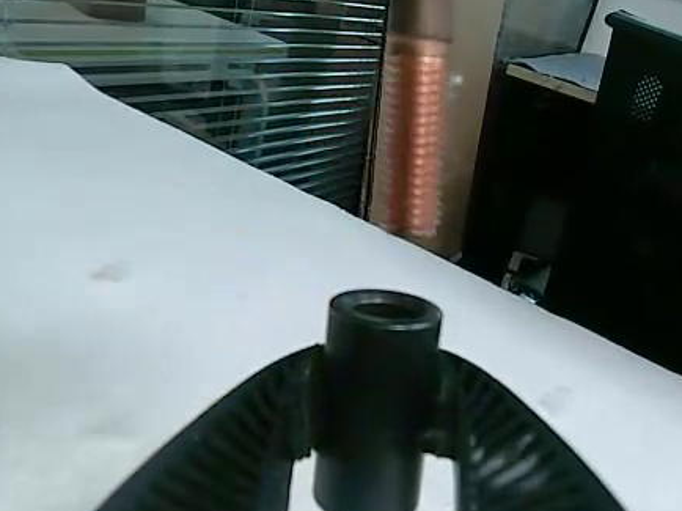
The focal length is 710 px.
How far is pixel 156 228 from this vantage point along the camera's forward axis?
452 mm

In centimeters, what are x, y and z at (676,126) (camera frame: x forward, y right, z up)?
(49.7, 24.3, 9.3)

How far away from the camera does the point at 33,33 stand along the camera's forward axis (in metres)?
0.857

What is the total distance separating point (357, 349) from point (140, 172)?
1.429ft

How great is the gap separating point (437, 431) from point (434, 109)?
0.183ft

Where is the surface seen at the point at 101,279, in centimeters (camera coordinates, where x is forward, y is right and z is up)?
(38.7, -12.6, -1.2)

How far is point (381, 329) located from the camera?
120 millimetres

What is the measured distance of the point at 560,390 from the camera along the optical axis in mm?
381

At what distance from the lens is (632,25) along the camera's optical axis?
1.632 ft

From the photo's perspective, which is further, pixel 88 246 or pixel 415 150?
pixel 88 246

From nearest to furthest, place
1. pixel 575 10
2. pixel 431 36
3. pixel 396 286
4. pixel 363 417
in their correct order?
pixel 431 36
pixel 363 417
pixel 396 286
pixel 575 10

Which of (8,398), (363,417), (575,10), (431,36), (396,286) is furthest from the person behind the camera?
(575,10)

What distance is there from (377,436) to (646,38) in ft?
1.516

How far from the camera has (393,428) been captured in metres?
0.124

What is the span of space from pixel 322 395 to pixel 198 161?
1.532 feet

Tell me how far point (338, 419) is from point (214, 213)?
14.88 inches

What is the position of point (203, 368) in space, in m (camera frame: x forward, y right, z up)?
(0.335, -0.063, -0.053)

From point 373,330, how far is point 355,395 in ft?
0.040

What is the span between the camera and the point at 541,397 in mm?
372

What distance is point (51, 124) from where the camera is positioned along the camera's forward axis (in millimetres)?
567

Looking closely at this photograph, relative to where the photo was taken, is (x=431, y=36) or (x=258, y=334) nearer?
(x=431, y=36)

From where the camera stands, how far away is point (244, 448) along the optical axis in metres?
0.103

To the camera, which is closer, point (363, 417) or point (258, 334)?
point (363, 417)
